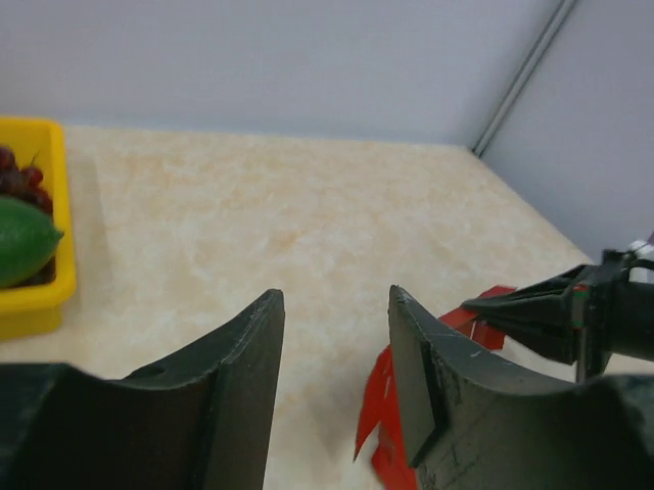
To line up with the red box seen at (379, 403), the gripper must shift right.
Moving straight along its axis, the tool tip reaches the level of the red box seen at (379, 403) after thirteen millimetres.
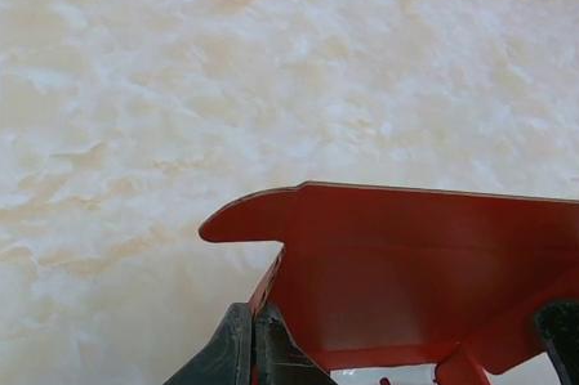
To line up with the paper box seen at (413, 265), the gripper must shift right.
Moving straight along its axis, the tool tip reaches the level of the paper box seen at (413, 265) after seventeen millimetres.
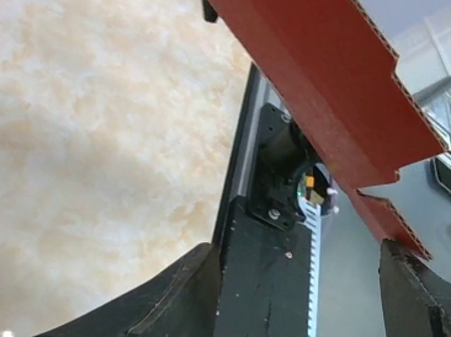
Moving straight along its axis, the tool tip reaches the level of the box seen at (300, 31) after twenty-nine millimetres.
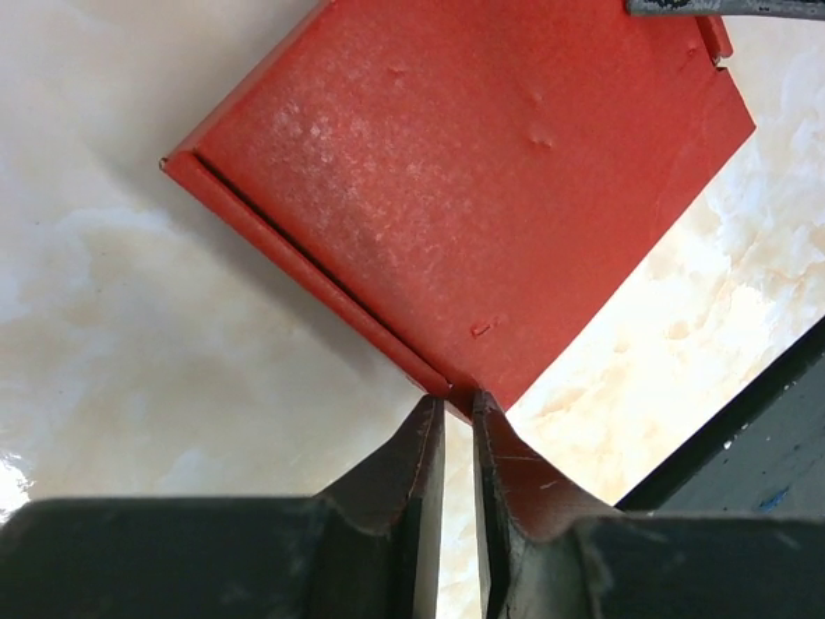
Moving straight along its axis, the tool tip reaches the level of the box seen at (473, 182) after twenty-eight millimetres.
